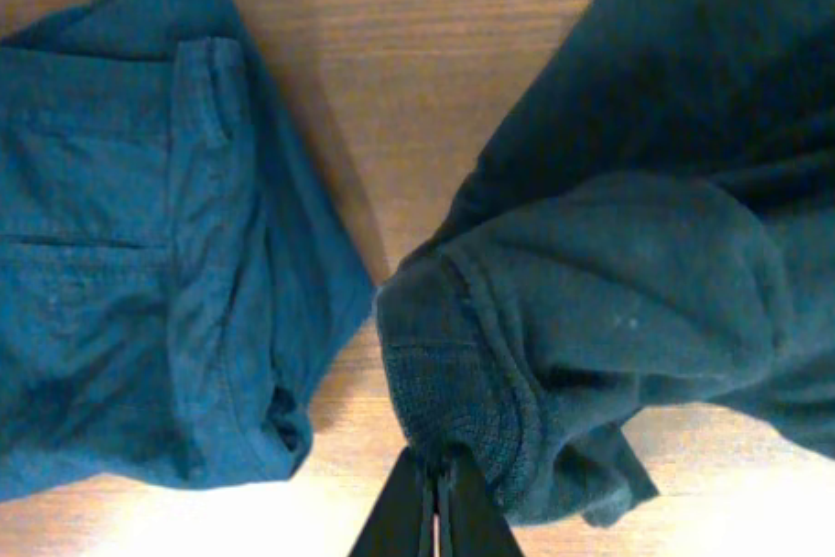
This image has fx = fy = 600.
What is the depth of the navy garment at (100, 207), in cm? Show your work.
Physical size ≈ 24.0 cm
Endpoints: (85, 6), (121, 474)
Size in the image = √((121 - 85)² + (474 - 6)²) = 469 px
Distance = focal length · physical size / size in the image = 600 · 24.0 / 469 = 30.7 cm
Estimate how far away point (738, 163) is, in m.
0.291
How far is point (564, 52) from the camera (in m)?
0.301
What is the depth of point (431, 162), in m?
0.311
